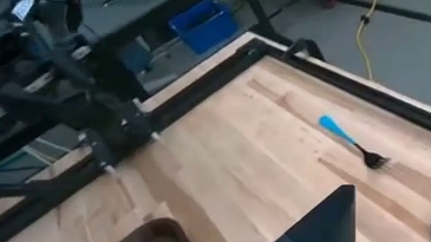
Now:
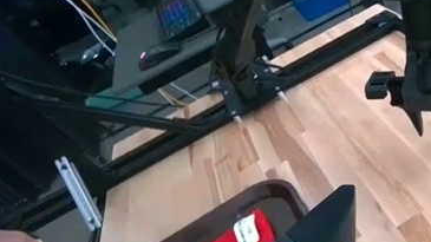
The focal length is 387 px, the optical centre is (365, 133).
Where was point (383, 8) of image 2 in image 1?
[253, 36]
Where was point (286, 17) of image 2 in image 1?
[174, 52]
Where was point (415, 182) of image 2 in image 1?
[287, 198]
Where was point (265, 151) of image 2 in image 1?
[141, 197]
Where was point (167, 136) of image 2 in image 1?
[27, 202]
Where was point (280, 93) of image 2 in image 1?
[154, 135]
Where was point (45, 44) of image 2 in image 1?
out of view
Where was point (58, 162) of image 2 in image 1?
out of view
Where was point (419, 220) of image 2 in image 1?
hidden
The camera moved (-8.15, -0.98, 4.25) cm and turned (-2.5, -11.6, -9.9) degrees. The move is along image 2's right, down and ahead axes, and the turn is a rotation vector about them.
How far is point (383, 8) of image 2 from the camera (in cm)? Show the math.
In image 1: (253, 36)
Lens distortion: small
Without the rotation = (253, 36) rotated by (2.5, 11.6, 9.9) degrees = (352, 10)
Parallax in x = 352 - 383 = -31 px
Pixels from centre = 352 - 365 = -13 px
Depth = (focal length * move right - pixels from centre * move ahead) / parallax = (387 * (-8.15) - (-13) * 4.25) / (-31) = (-3154.05 - (-55.25)) / (-31) = -3098.8 / (-31) = 100.0 cm
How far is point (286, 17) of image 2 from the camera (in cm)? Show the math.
In image 1: (174, 52)
Lens distortion: small
Without the rotation = (174, 52) rotated by (2.5, 11.6, 9.9) degrees = (278, 17)
Parallax in x = 278 - 286 = -8 px, too small to triangulate
Estimated depth: about 338.1 cm
